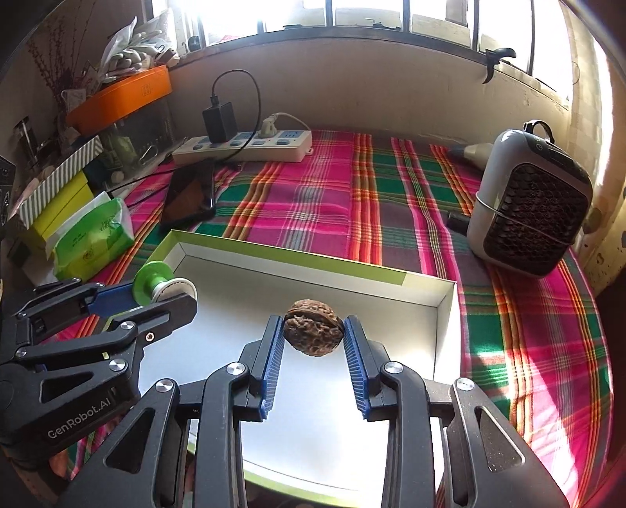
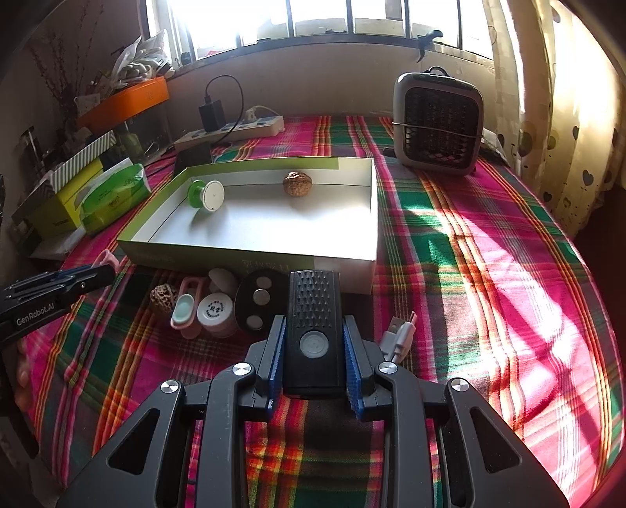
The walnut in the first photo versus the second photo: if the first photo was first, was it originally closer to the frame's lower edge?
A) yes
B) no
A
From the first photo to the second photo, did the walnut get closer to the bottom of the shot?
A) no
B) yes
A
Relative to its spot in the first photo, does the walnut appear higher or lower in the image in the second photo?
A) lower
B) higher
B
